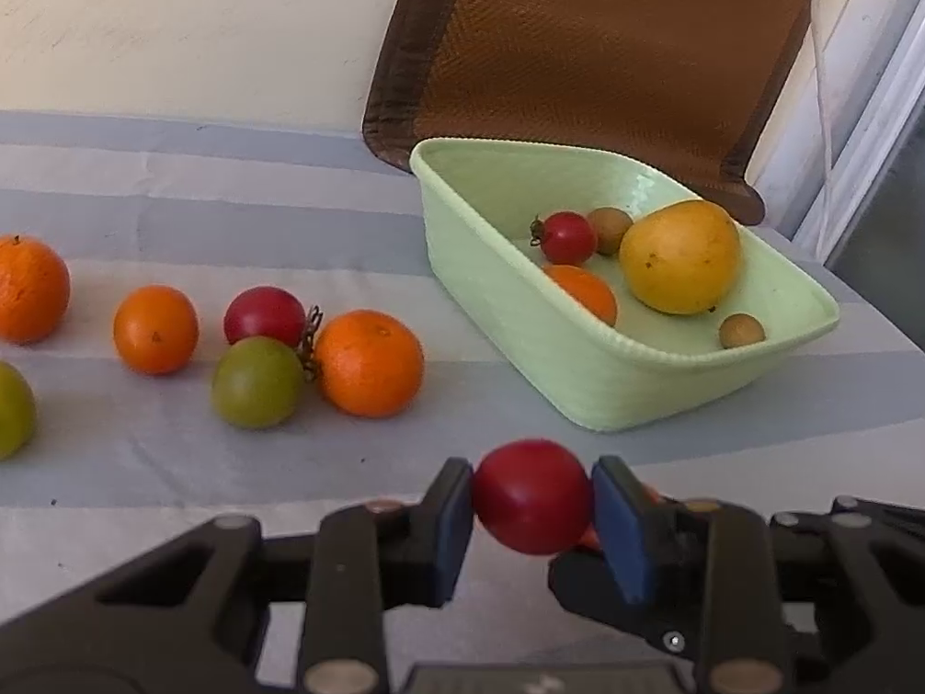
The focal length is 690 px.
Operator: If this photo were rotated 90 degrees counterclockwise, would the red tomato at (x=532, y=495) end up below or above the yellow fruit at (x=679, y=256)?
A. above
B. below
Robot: B
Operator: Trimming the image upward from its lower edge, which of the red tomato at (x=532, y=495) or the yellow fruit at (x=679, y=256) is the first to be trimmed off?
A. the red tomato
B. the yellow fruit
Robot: A
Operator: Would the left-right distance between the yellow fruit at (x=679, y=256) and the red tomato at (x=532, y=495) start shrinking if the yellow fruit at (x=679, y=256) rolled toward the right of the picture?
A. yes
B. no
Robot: B
